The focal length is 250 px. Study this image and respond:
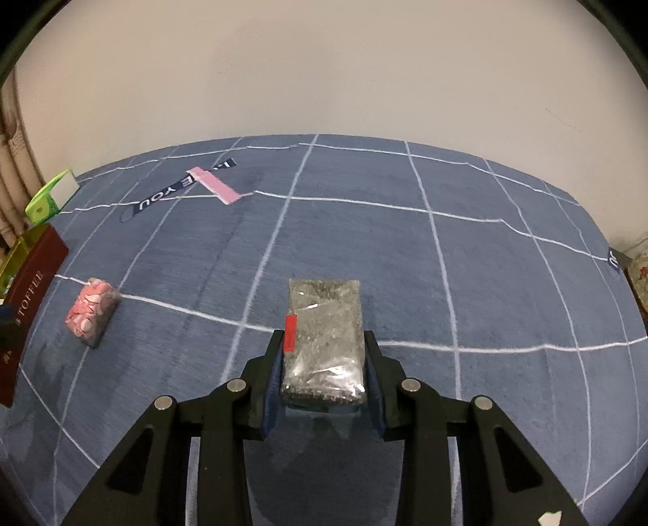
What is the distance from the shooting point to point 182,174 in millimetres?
269

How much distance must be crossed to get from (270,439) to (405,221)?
0.180m

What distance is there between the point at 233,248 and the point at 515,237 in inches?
9.89

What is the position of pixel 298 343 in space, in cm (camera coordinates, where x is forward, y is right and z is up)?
(10.1, -1.0, -2.8)

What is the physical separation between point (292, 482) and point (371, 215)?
191mm

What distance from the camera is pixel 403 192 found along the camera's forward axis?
22.1 centimetres

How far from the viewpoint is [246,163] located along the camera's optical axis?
269 millimetres

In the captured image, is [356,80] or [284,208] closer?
[284,208]

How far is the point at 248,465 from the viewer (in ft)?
0.291

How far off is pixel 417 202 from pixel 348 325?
0.513 ft

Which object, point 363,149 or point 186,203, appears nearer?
point 186,203

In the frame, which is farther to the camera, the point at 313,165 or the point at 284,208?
the point at 313,165

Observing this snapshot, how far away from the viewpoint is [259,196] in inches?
8.68

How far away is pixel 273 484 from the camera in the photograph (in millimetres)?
83

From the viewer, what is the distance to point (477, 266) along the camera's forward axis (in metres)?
0.163

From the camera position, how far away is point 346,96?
0.275 meters

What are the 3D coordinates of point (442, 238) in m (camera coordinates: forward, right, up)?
(0.181, 0.095, 0.030)
